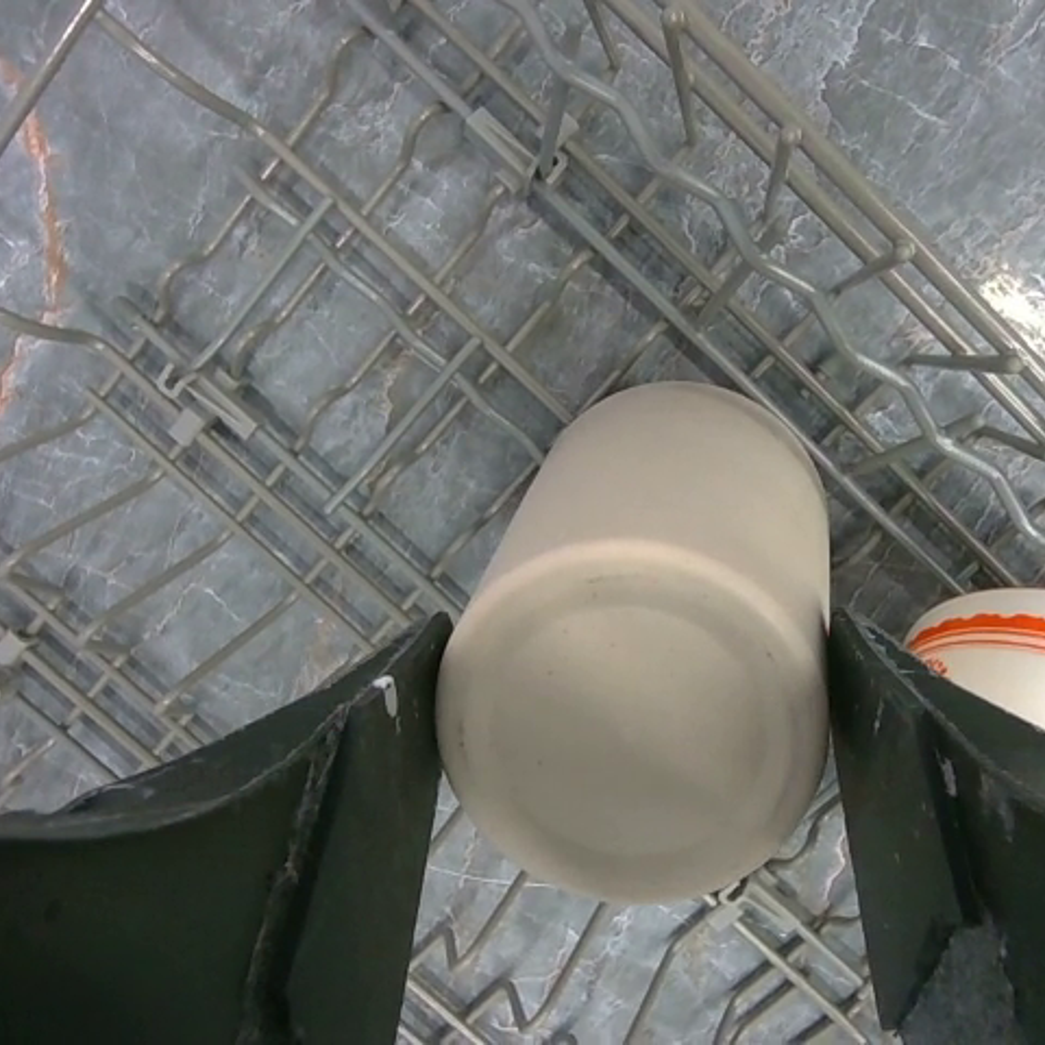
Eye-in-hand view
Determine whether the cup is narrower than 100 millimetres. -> Yes
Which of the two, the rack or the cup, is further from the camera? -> The rack
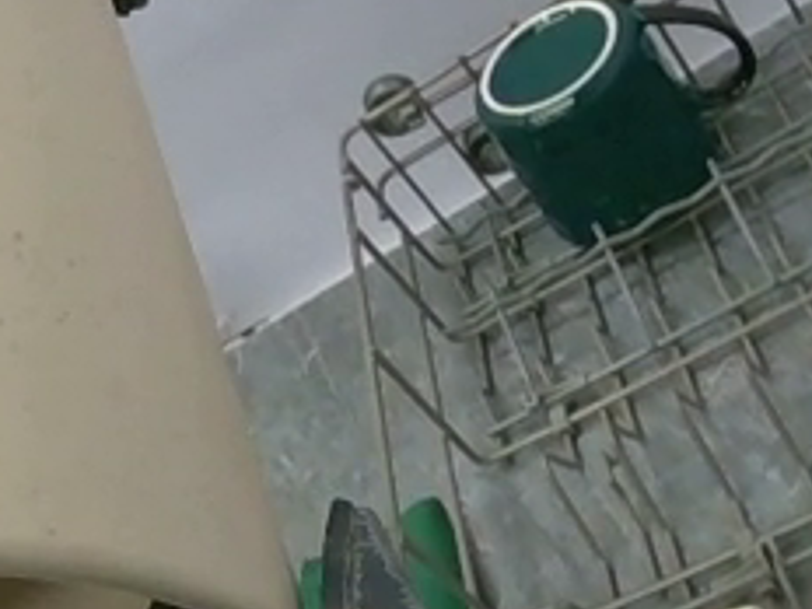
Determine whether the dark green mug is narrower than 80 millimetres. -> No
